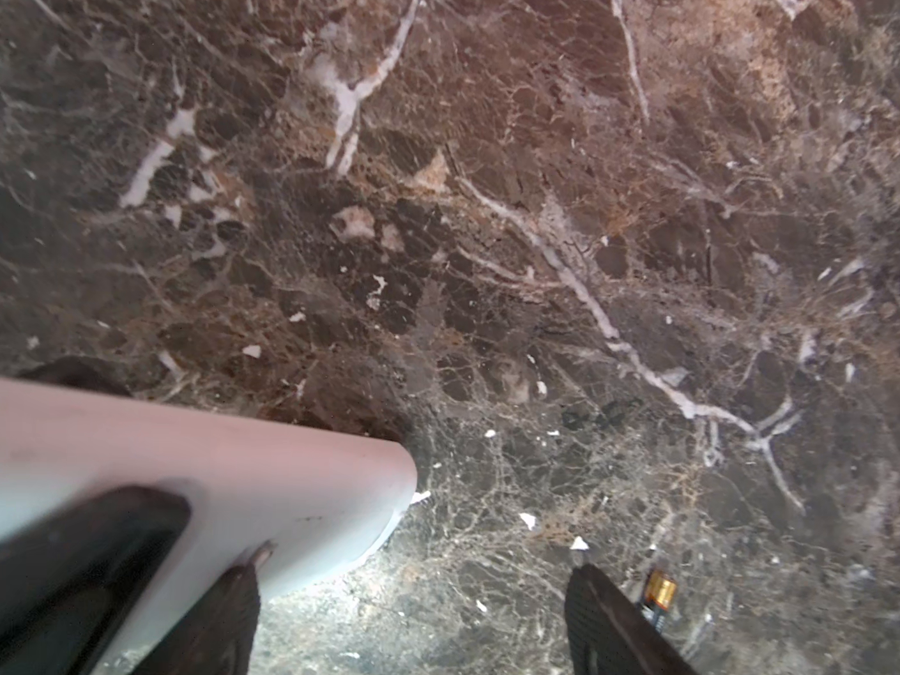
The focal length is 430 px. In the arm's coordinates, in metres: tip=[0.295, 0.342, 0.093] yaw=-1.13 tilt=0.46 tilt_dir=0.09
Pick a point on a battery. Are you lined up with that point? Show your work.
Battery: pixel (659, 586)
Going straight down, the gripper lands at: (382, 509)
Offset right in the picture ≈ 0.131 m
Offset up in the picture ≈ -0.057 m
Picture right, in the arm's axes = (cos(yaw), sin(yaw)) = (cos(-1.13), sin(-1.13)) = (0.427, -0.904)
Picture up, in the arm's axes = (-sin(yaw), cos(yaw)) = (0.904, 0.427)
Move = offset right × picture right + offset up × picture up = 0.131 × (0.427, -0.904) + (-0.057) × (0.904, 0.427) = (0.004, -0.143) m
Goal = tip + move = (0.295, 0.342) + (0.004, -0.143) = (0.299, 0.199) m
Distance to move = √(0.004² + (-0.143)²) = 0.143 m
Lined up (within 0.02 m)? 0.143 ≥ 0.02, so no
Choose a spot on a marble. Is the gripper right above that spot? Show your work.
Marble: pixel (587, 219)
Going straight down, the gripper lands at: (382, 509)
Offset right in the picture ≈ 0.092 m
Offset up in the picture ≈ 0.096 m
Picture right, in the arm's axes = (cos(yaw), sin(yaw)) = (cos(-1.13), sin(-1.13)) = (0.427, -0.904)
Picture up, in the arm's axes = (-sin(yaw), cos(yaw)) = (0.904, 0.427)
Move = offset right × picture right + offset up × picture up = 0.092 × (0.427, -0.904) + 0.096 × (0.904, 0.427) = (0.126, -0.042) m
Goal = tip + move = (0.295, 0.342) + (0.126, -0.042) = (0.421, 0.300) m
Distance to move = √(0.126² + (-0.042)²) = 0.133 m
Lined up (within 0.02 m)? 0.133 ≥ 0.02, so no
